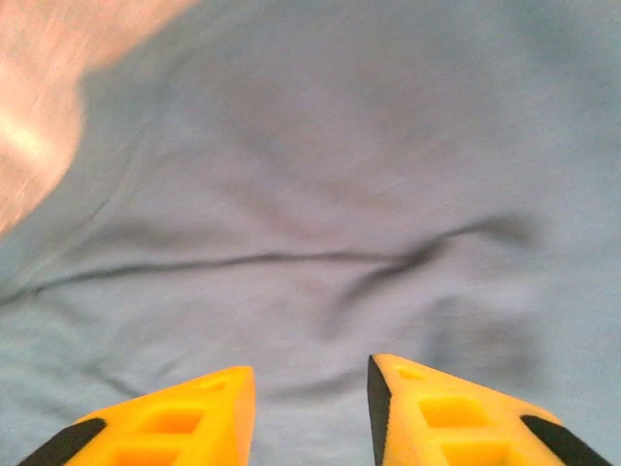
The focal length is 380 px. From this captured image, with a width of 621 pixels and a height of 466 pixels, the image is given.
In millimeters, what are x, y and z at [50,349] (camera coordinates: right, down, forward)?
(-117, 53, 173)

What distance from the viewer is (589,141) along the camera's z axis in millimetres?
147

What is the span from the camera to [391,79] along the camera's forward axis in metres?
0.141

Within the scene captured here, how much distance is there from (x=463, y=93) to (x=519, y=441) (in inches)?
4.84

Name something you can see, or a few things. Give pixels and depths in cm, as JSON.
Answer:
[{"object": "wrinkled blue cloth", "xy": [319, 194], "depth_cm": 15.3}]

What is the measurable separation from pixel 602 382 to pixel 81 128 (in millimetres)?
254

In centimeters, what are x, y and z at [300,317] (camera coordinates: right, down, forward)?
(-0.2, 3.7, 16.9)

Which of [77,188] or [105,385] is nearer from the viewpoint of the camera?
[77,188]

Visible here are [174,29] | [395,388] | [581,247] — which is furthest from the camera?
[581,247]

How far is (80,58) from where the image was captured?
13.8 centimetres

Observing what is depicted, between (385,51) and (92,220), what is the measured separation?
0.133m

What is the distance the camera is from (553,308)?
0.168 metres

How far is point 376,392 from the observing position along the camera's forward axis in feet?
0.267

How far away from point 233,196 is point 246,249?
23mm

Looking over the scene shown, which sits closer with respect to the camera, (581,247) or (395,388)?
(395,388)

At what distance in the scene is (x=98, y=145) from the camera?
147 mm

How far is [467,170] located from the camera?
15.0 cm

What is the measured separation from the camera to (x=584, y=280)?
164 millimetres
